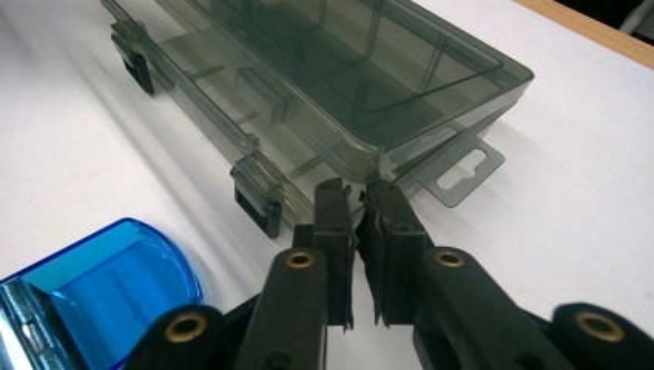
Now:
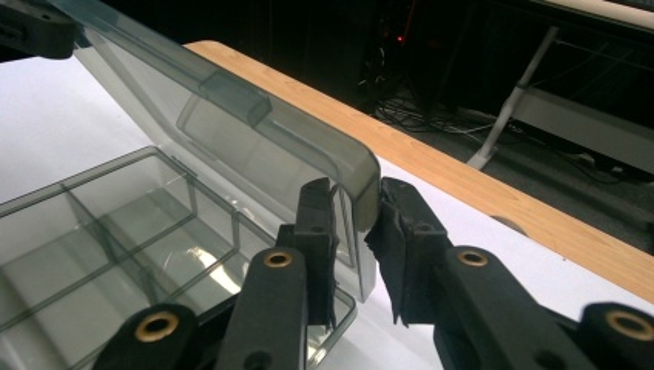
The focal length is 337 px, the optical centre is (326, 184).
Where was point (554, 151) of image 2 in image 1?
out of view
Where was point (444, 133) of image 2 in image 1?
hidden
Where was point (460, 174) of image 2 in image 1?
[604, 35]
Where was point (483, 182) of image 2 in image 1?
[633, 46]
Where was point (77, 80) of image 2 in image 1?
out of view
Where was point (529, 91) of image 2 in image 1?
out of view
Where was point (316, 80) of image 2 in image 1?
out of view
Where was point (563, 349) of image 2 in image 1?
on the gripper
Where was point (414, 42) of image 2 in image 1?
out of view
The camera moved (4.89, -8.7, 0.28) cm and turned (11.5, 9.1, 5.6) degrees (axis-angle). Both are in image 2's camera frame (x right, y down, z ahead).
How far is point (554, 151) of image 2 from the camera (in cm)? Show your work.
Match in image 1: out of view, so can't triangulate
Estimated depth: about 178.4 cm
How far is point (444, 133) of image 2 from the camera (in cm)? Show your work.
Match in image 1: hidden, so can't triangulate
Estimated depth: about 176.6 cm
